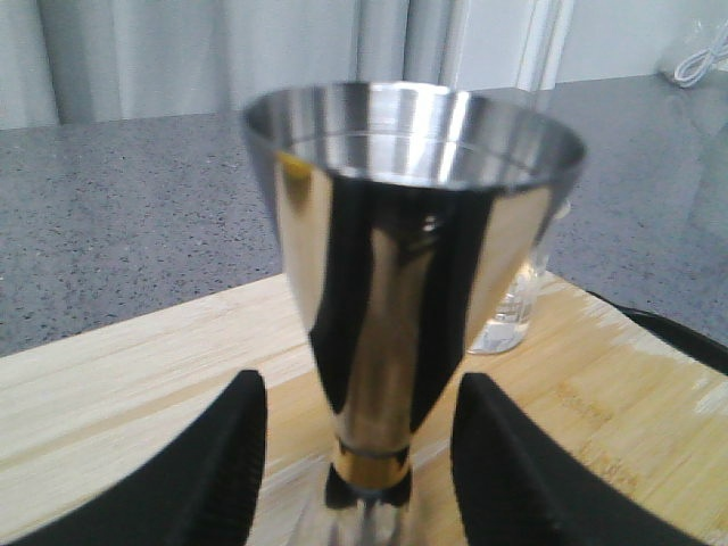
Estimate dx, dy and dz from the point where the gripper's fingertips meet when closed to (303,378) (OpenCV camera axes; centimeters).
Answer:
(-2.1, 1.2, 8.2)

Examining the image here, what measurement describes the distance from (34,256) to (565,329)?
0.26 metres

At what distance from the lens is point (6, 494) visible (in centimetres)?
14.9

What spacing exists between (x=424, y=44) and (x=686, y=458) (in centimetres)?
56.6

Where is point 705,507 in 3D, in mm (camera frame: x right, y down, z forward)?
(100, 76, 166)

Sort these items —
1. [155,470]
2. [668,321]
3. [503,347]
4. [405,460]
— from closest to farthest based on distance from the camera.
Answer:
[155,470] < [405,460] < [503,347] < [668,321]

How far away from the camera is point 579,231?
374 millimetres

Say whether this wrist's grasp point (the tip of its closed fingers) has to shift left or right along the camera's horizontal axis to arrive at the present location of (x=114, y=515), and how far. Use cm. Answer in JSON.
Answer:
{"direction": "left", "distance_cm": 2.8}

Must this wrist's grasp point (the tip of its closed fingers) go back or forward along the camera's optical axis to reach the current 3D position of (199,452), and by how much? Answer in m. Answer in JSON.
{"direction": "back", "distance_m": 0.036}

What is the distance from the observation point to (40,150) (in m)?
0.41

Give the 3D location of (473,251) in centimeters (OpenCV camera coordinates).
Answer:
(1.3, 0.0, 6.7)

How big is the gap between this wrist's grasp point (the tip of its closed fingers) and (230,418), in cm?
3.4

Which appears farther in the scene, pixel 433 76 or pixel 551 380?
pixel 433 76

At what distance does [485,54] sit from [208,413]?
2.281ft

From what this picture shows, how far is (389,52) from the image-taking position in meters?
0.62

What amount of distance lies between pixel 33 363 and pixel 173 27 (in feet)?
1.22

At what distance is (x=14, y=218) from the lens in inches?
12.45

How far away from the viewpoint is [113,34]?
46.1cm

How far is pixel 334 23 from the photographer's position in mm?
565

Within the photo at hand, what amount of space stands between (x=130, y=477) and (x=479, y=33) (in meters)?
0.70

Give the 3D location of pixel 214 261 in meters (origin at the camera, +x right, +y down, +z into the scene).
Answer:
(-0.080, 0.006, 0.297)

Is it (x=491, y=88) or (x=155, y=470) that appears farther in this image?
(x=491, y=88)

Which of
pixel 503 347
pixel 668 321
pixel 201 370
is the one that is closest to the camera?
pixel 201 370

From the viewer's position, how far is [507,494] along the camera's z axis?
8.2 cm

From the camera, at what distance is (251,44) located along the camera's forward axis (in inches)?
21.57

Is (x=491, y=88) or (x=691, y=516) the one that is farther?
(x=491, y=88)

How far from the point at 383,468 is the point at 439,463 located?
0.255 feet
